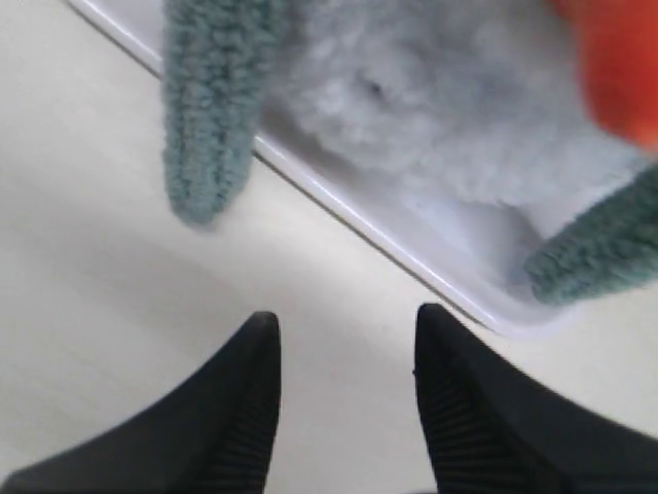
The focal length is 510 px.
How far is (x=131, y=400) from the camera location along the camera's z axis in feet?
0.63

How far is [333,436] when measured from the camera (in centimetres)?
20.9

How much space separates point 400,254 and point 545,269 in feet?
0.18

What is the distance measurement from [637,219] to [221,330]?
0.479 ft

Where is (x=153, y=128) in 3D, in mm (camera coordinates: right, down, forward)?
(-65, -37, 191)

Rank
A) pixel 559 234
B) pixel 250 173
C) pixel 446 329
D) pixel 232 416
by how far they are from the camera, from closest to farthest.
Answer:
1. pixel 232 416
2. pixel 446 329
3. pixel 559 234
4. pixel 250 173

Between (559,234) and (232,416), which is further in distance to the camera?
(559,234)

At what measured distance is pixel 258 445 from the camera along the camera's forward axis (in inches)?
3.69

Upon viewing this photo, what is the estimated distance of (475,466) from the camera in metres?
0.08

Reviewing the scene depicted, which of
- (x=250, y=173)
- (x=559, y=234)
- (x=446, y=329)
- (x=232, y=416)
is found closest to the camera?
(x=232, y=416)

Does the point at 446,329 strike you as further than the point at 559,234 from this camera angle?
No

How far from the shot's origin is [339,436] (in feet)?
0.69

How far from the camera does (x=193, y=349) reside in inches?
7.76

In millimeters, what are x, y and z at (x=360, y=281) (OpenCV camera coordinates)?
(13, 23, 209)

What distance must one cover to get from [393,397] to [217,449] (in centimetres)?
16.2

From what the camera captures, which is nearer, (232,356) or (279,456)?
(232,356)

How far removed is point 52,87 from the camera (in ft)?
0.60

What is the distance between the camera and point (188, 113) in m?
0.14

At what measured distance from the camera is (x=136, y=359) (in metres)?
0.19

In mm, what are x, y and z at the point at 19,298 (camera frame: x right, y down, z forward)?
(-111, 26, 184)

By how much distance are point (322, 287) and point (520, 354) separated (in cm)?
9.5

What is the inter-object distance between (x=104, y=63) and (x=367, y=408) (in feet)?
0.55

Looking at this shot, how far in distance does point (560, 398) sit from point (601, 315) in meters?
0.18
